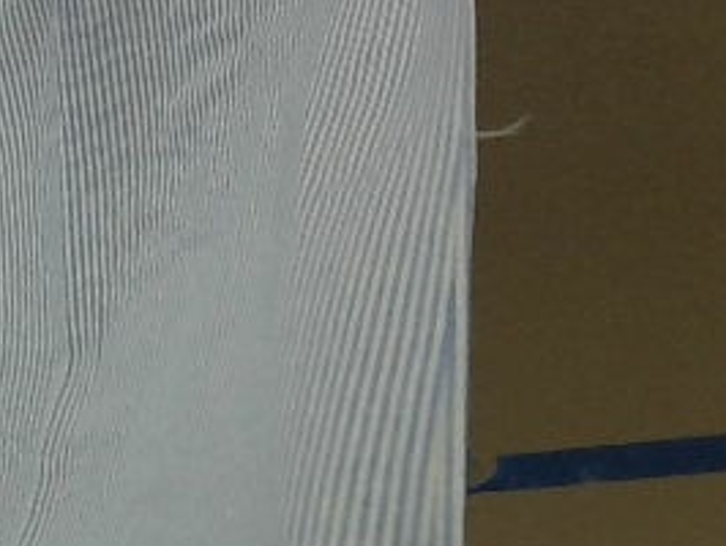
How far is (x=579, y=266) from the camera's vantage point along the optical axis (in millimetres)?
375

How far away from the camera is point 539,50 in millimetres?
377

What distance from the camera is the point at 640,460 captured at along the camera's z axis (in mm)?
371

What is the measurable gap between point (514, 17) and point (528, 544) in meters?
0.152

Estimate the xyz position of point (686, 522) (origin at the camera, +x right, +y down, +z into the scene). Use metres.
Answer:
(0.089, 0.070, 0.369)

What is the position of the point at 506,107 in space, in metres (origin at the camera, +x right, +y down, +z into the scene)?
(0.041, -0.048, 0.376)

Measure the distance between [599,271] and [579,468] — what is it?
0.056 metres

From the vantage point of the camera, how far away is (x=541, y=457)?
37.3cm

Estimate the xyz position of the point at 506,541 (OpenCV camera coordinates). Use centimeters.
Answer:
(4.0, 7.7, 37.3)

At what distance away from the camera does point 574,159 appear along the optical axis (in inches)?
14.78

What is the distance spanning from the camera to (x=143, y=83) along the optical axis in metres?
0.329

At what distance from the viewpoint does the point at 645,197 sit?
37.5 centimetres

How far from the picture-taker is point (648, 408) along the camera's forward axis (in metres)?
0.372

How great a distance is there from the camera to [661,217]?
374 mm
